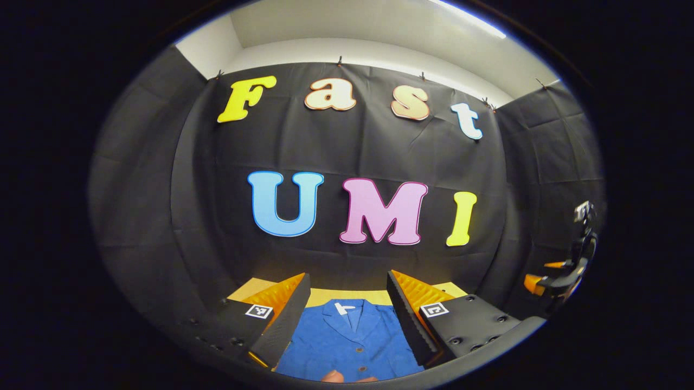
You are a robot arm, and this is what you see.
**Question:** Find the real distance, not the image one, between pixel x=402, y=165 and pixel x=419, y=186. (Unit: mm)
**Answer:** 123 millimetres

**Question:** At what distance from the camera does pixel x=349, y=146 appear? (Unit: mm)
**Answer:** 656 millimetres

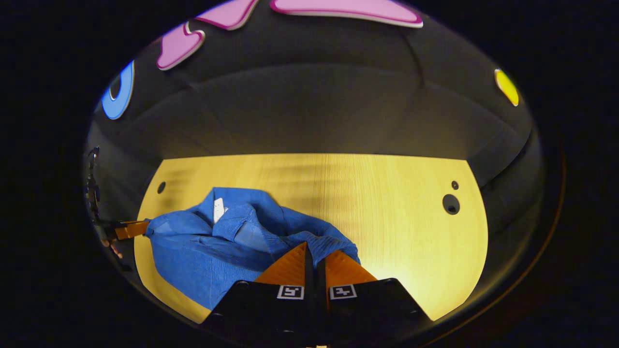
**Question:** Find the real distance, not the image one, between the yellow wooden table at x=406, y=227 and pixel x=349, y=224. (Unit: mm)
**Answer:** 112 millimetres

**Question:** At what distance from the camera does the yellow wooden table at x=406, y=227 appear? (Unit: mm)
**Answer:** 236 millimetres

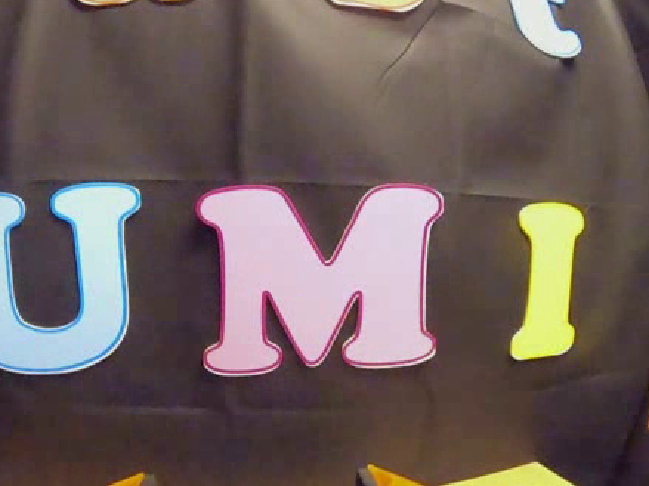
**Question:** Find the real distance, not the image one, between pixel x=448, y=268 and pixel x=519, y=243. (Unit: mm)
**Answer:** 127 millimetres

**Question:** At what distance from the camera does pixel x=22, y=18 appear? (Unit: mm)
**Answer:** 478 millimetres

